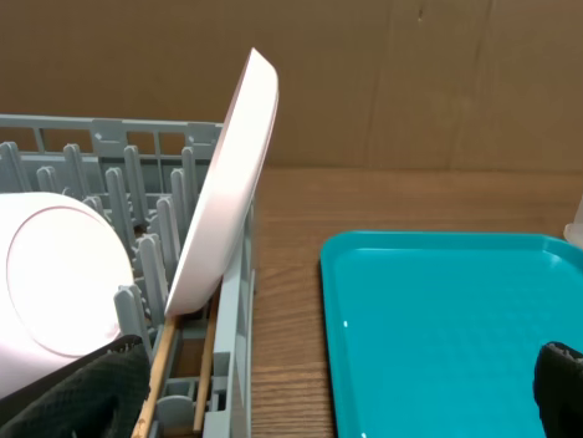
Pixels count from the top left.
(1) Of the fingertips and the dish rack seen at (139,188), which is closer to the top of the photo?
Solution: The dish rack seen at (139,188) is closer to the top edge than the fingertips.
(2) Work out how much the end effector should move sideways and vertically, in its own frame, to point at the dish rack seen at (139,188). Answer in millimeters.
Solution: Go 207 mm to the left and 83 mm down.
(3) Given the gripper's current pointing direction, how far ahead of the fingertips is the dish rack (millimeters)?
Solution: Still 307 mm.
